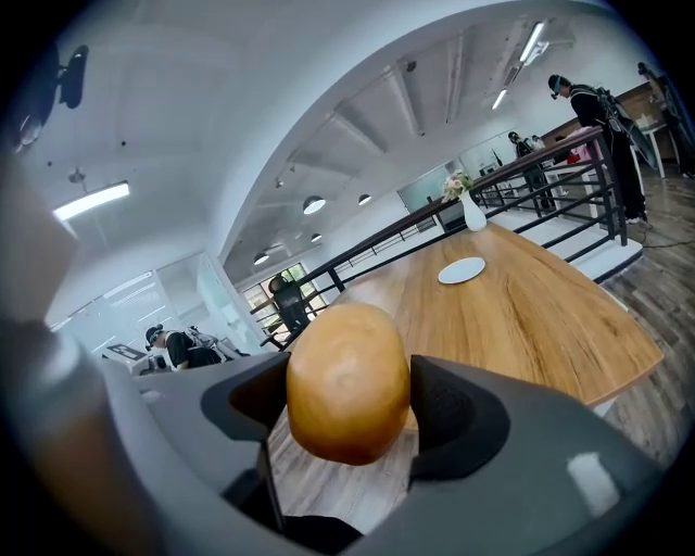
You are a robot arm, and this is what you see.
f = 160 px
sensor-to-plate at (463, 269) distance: 0.46 m
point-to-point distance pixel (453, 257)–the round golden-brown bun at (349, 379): 0.69 m
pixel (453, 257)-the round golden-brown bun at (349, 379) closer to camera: the round golden-brown bun at (349, 379)
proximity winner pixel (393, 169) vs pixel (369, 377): pixel (369, 377)
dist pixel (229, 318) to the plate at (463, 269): 3.74 m
